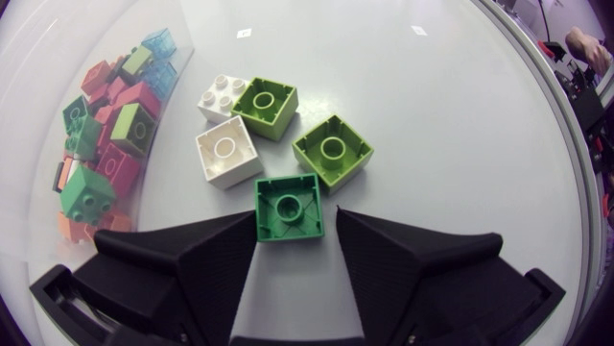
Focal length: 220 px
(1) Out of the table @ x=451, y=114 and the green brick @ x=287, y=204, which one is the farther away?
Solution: Out of the table @ x=451, y=114 and the green brick @ x=287, y=204, the one further from the camera is the table.
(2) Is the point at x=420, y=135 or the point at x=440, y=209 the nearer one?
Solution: Of the two, the point at x=420, y=135 and the point at x=440, y=209, the one nearest the camera is the point at x=440, y=209.
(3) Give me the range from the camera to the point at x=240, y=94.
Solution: The point at x=240, y=94 has a depth from the camera of 138 mm.
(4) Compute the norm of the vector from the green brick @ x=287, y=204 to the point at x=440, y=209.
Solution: The green brick @ x=287, y=204 and the point at x=440, y=209 sit about 96 mm from each other.
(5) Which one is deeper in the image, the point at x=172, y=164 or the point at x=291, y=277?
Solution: Ranking the point at x=291, y=277 and the point at x=172, y=164 by depth, the farther comes out as the point at x=172, y=164.
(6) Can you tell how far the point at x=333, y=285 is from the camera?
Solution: Measured from the camera, the point at x=333, y=285 is 103 mm away.
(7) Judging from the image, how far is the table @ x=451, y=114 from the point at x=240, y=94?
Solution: Between the table @ x=451, y=114 and the point at x=240, y=94, the distance is 161 mm.
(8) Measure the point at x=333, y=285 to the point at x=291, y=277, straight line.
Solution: The point at x=291, y=277 lies at a distance from the point at x=333, y=285 of about 24 mm.
